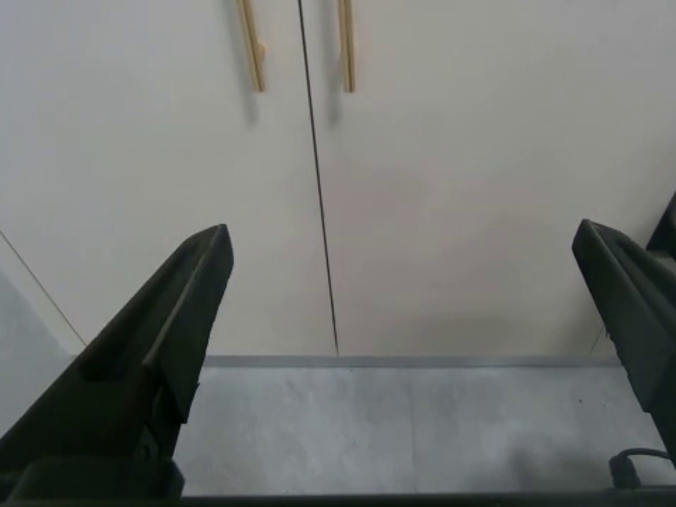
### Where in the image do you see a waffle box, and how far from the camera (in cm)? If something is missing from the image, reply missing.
missing

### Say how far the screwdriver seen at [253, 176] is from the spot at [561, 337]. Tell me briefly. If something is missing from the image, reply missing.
missing

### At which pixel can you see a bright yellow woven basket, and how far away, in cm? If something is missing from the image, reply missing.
missing

### how far is the spot at [527, 58] from the spot at [490, 79] in real life
Tell me briefly.
About 3.6 cm, straight-line.

### distance from the spot at [349, 155] to the spot at [193, 171]? Tell me briefly.
Roughly 16.8 cm in a straight line.

